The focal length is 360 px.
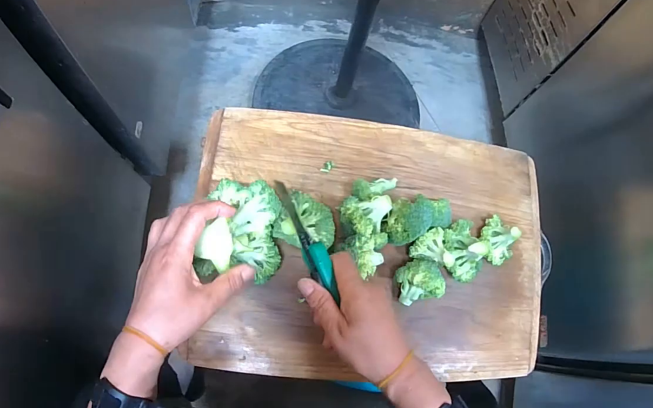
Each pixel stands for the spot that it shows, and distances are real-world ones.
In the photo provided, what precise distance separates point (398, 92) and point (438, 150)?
18.42 inches

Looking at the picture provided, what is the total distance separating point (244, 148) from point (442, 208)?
262 mm

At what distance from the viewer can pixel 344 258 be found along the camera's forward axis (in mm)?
322

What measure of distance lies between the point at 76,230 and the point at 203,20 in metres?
0.740

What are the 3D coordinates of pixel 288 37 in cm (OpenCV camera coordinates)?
(-10.6, -48.1, 96.0)

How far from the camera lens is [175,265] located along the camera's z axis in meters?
0.269

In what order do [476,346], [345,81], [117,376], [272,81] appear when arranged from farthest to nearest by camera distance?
1. [272,81]
2. [345,81]
3. [476,346]
4. [117,376]

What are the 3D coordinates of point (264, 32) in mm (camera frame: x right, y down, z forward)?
(-176, -502, 960)

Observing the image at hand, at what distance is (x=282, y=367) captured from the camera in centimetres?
39.2

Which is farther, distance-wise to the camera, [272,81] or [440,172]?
[272,81]

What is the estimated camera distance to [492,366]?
41.7cm

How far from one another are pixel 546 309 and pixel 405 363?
503 millimetres

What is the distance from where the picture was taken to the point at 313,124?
47.6 cm

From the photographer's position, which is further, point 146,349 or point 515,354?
point 515,354

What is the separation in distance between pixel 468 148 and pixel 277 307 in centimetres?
35.0

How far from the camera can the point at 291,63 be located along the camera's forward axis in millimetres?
889

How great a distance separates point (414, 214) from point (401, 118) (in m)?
0.516

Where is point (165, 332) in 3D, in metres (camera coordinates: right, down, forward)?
(-0.126, 0.099, 0.251)

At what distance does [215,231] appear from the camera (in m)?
0.313

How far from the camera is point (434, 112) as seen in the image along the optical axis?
97.2 centimetres

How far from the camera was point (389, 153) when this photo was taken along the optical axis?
478 millimetres

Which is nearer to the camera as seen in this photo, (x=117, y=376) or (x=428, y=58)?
(x=117, y=376)

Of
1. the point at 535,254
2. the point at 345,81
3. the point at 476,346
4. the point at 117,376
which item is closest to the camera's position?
the point at 117,376
